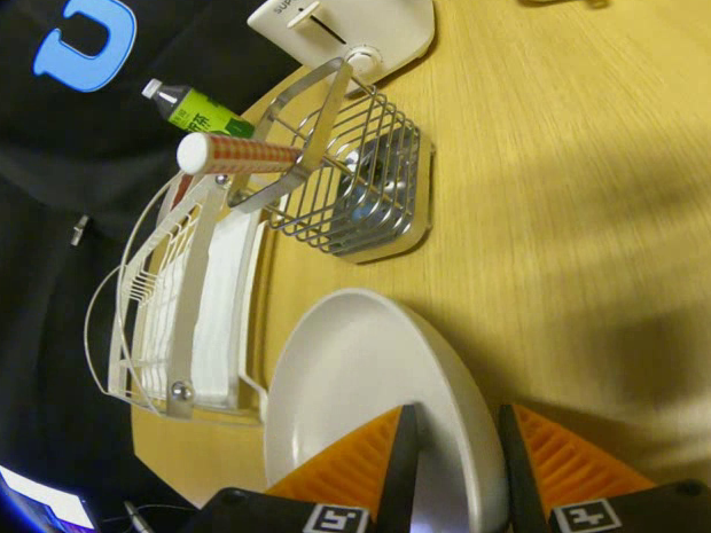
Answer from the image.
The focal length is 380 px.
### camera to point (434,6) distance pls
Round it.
15in

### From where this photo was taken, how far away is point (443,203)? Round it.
9in

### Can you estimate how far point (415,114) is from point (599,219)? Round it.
7in

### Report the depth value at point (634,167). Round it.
5in

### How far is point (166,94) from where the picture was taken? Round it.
17in

